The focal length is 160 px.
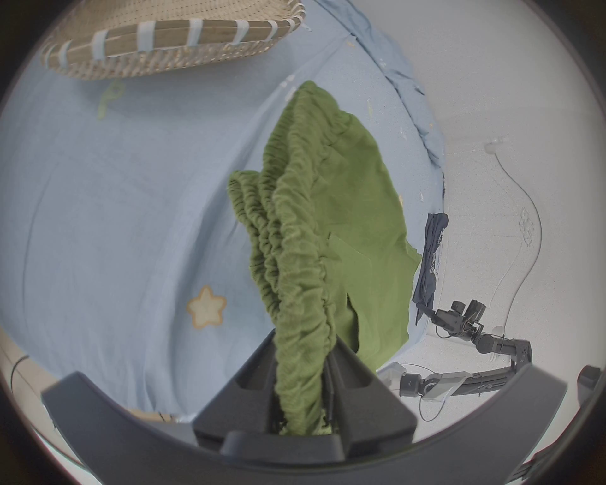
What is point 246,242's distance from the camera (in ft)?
0.459

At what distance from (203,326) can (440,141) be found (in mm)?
1132

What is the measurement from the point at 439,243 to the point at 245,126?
0.865 metres

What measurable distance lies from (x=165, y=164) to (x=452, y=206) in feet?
4.392

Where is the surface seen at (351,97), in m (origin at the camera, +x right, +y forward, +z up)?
(0.089, 0.231, 0.266)

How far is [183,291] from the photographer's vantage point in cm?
10.8

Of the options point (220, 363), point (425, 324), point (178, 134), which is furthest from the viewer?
point (425, 324)

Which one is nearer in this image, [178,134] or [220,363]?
[178,134]

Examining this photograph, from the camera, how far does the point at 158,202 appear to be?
0.094m

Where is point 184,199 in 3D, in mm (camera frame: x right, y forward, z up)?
(-89, 105, 32)

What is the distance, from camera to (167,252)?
3.92 inches

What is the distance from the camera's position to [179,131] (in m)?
0.096

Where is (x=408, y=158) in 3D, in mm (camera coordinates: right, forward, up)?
(321, 410, 255)

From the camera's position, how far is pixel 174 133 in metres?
0.094

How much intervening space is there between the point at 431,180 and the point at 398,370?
831 mm

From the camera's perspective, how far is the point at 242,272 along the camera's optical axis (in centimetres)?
13.8

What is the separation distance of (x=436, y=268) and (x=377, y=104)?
863 mm

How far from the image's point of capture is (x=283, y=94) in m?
0.146

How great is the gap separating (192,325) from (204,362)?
0.042 m

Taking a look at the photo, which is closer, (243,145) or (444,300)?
(243,145)

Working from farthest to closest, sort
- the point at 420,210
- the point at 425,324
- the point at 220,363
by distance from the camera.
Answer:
the point at 425,324 > the point at 420,210 > the point at 220,363

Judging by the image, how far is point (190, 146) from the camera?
10.3 centimetres

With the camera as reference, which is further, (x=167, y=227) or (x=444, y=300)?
(x=444, y=300)
